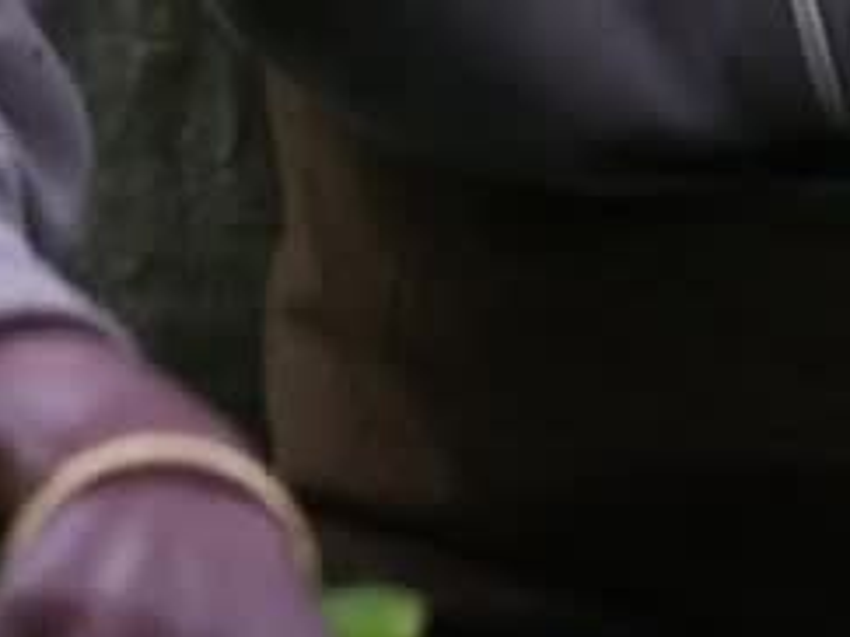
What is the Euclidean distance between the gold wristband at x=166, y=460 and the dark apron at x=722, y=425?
0.84 meters
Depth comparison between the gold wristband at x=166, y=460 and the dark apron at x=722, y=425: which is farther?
the dark apron
